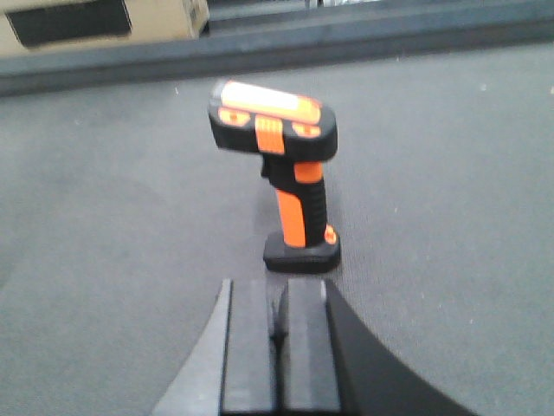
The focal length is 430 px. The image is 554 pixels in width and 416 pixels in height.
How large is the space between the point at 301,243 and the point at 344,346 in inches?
12.66

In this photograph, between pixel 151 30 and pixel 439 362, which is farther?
pixel 151 30

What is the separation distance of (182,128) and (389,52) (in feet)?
1.409

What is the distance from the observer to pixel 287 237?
0.406 metres

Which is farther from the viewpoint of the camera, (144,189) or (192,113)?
(192,113)

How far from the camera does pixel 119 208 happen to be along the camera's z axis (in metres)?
0.544

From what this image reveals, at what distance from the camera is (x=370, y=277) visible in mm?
404

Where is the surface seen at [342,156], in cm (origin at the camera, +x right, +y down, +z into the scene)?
(8.7, -5.2, 57.4)

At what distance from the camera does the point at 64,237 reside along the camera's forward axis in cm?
51.1

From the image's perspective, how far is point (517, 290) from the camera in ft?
1.221

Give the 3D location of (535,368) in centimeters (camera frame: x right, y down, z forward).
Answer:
(18.9, 12.8, 31.7)

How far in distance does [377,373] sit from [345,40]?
836 mm

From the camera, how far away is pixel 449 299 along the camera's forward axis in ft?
1.227

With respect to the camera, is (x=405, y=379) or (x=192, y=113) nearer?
(x=405, y=379)

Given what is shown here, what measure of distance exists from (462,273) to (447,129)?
0.264 meters

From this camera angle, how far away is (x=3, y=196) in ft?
1.966

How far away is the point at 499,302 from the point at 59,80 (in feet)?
3.035

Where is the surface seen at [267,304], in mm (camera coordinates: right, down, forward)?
(-2, 26, 100)

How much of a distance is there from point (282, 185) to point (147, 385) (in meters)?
0.195

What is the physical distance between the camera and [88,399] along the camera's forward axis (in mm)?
343

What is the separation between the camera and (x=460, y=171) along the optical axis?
1.691 ft

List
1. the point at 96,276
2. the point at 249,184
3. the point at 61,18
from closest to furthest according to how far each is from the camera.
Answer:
1. the point at 96,276
2. the point at 249,184
3. the point at 61,18

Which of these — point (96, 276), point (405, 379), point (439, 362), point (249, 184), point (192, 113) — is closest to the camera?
point (405, 379)
